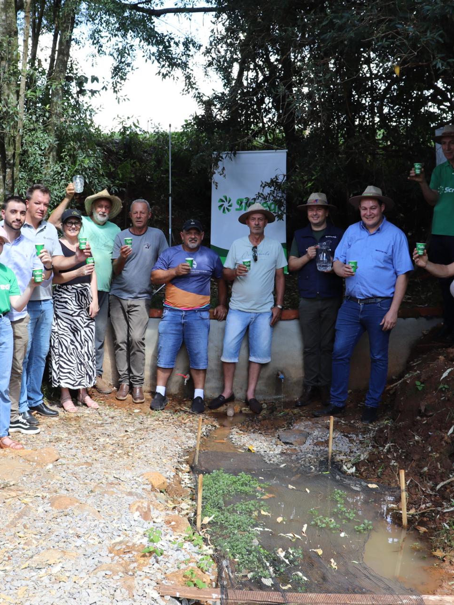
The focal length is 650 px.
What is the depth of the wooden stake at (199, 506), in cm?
425.0
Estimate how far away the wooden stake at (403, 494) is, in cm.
436.3
